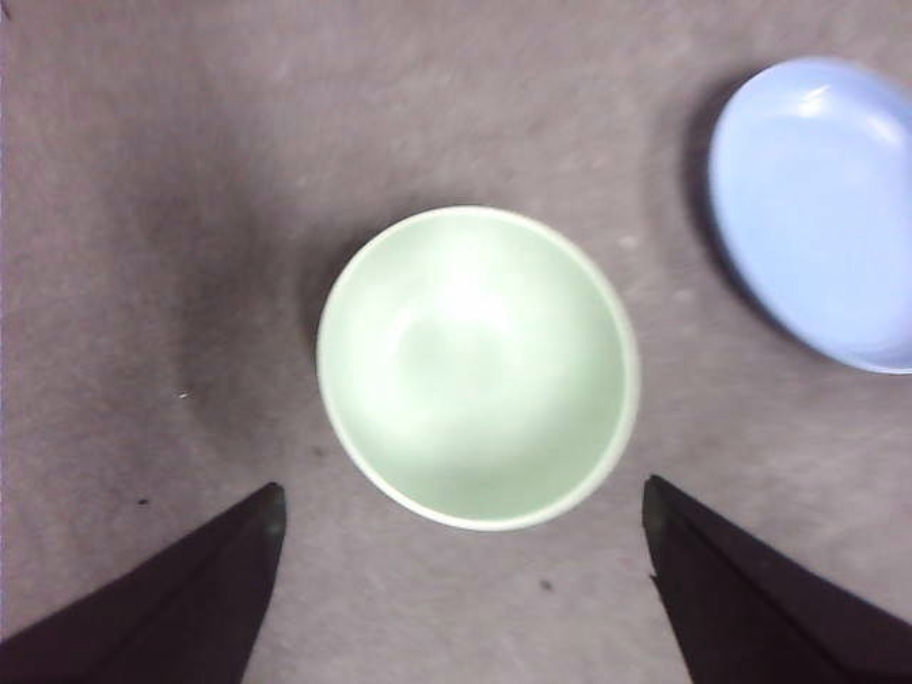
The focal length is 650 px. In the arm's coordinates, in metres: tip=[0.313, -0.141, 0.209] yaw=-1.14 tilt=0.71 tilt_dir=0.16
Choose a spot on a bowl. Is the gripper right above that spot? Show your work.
Bowl: at (478, 362)
Spot straight below the gripper: (381, 533)
Error right in the image ≈ 0.044 m
Error up in the image ≈ 0.081 m
Image right, in the arm's axes = (cos(yaw), sin(yaw)) = (cos(-1.14), sin(-1.14)) = (0.418, -0.909)
Image up, in the arm's axes = (-sin(yaw), cos(yaw)) = (0.909, 0.418)
Move = error right × image right + error up × image up = 0.044 × (0.418, -0.909) + 0.081 × (0.909, 0.418) = (0.092, -0.006) m
New position = tip + move = (0.313, -0.141) + (0.092, -0.006) = (0.405, -0.147) m
Length of the move = √(0.092² + (-0.006)²) = 0.092 m
Lined up (within 0.02 m)? 0.092 ≥ 0.02, so no
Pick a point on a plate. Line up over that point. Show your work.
Plate: at (828, 201)
Spot straight below the gripper: (381, 533)
Error right in the image ≈ 0.268 m
Error up in the image ≈ 0.197 m
Image right, in the arm's axes = (cos(yaw), sin(yaw)) = (cos(-1.14), sin(-1.14)) = (0.418, -0.909)
Image up, in the arm's axes = (-sin(yaw), cos(yaw)) = (0.909, 0.418)
Move = error right × image right + error up × image up = 0.268 × (0.418, -0.909) + 0.197 × (0.909, 0.418) = (0.291, -0.161) m
New position = tip + move = (0.313, -0.141) + (0.291, -0.161) = (0.604, -0.302) m
Length of the move = √(0.291² + (-0.161)²) = 0.333 m
Lined up already (within 0.02 m)? 0.333 ≥ 0.02, so no
